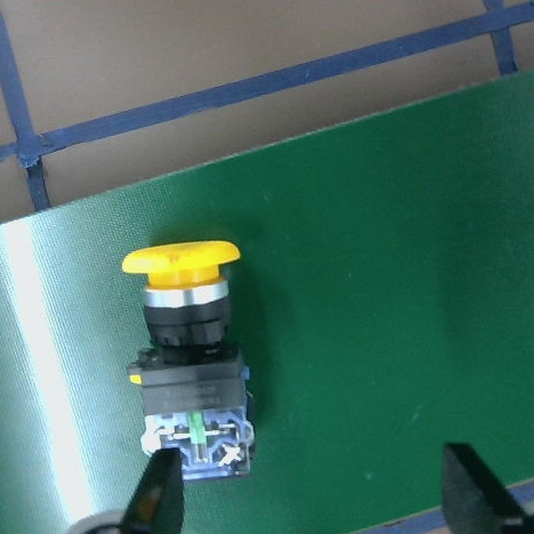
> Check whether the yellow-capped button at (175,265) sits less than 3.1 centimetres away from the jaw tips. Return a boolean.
false
